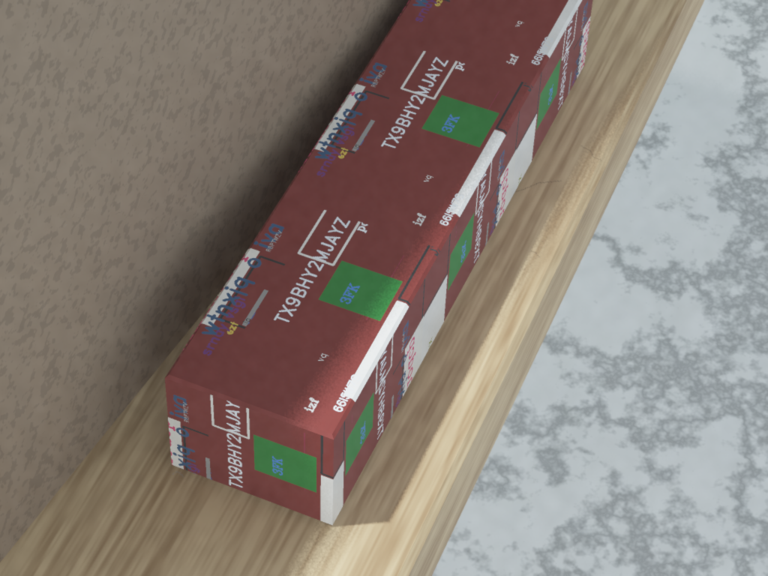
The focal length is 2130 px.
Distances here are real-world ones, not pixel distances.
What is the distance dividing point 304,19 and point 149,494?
5.08 inches

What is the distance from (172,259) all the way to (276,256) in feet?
0.087

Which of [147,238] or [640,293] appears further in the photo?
[640,293]

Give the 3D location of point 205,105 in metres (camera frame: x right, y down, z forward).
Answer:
(-0.043, -0.045, 0.520)

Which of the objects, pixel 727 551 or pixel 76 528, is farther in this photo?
pixel 727 551

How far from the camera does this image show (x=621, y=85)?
63.3 centimetres

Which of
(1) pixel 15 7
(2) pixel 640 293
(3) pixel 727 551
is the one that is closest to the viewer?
(1) pixel 15 7

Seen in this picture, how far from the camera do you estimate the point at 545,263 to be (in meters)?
0.586

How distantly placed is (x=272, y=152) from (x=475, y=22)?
2.81 inches

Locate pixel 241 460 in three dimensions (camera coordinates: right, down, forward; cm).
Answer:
(-3.5, 4.2, 52.2)

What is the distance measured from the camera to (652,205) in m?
1.675

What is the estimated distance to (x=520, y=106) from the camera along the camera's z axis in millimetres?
574

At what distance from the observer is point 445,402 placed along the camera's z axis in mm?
553

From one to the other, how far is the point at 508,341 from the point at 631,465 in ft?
3.141

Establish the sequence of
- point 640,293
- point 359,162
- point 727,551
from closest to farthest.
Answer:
1. point 359,162
2. point 727,551
3. point 640,293

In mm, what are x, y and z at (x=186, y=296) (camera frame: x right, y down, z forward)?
(-52, 2, 556)

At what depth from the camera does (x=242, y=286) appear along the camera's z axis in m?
0.529

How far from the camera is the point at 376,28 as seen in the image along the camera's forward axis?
1.981 feet

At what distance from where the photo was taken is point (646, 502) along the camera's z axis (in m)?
1.487

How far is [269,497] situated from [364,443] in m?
0.027

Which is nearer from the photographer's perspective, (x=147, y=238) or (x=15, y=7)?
(x=15, y=7)

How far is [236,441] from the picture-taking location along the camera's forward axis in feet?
1.697

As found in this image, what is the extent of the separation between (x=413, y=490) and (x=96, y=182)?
0.381 ft
